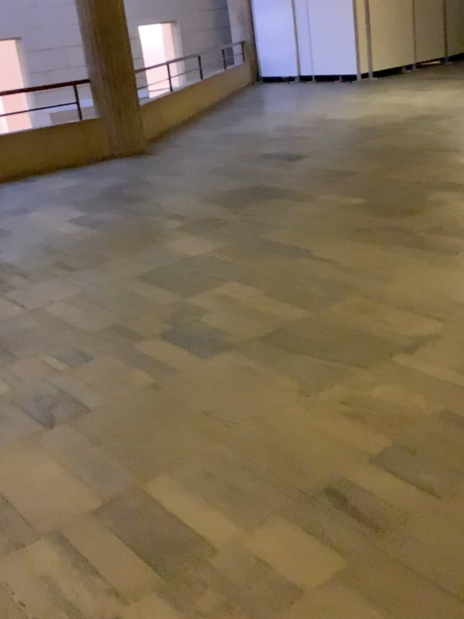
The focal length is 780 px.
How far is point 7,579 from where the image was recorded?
2275mm

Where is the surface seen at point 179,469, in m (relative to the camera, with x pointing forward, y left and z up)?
(2.69, 0.18, -0.54)

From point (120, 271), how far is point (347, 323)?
1.68 m

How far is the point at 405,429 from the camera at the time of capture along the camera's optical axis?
9.03 feet

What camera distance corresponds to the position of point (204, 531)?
2.36m

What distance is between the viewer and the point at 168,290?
14.4ft

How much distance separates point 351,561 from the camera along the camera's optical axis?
7.10 ft

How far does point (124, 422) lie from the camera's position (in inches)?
120

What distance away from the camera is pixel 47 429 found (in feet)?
10.0

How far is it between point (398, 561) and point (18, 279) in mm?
3407

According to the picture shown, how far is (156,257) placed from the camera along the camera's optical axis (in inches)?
196

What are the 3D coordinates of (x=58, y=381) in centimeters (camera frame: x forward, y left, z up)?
(345, 76, -31)

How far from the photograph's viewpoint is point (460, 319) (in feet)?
11.7

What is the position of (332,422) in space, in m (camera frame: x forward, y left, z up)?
(2.86, -0.37, -0.41)
